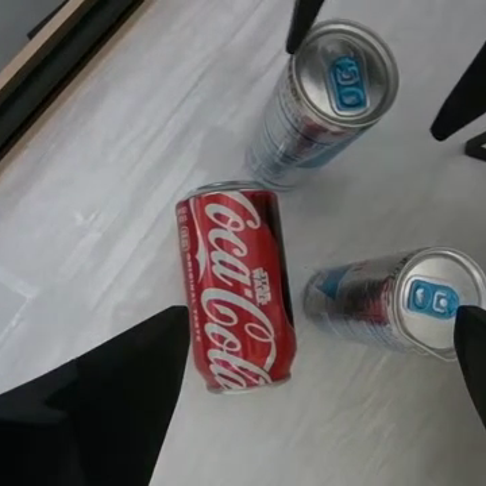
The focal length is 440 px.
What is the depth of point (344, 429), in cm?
32.3
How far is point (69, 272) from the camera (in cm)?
28.9
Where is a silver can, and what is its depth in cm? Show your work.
Pixel: (335, 92)
Opposite edges: (279, 81), (356, 135)
Apparent size = sqrt((356 - 279)^2 + (135 - 81)^2) = 94 px
Actual size: about 4.7 cm
Depth = focal length * actual size / apparent size = 440 * 4.7 / 94 = 22.0 cm
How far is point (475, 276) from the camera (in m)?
0.206
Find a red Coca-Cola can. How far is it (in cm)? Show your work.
Pixel: (230, 235)
Opposite edges: (223, 182), (249, 388)
Apparent size = sqrt((249 - 223)^2 + (388 - 182)^2) = 208 px
Actual size: about 11.9 cm
Depth = focal length * actual size / apparent size = 440 * 11.9 / 208 = 25.2 cm
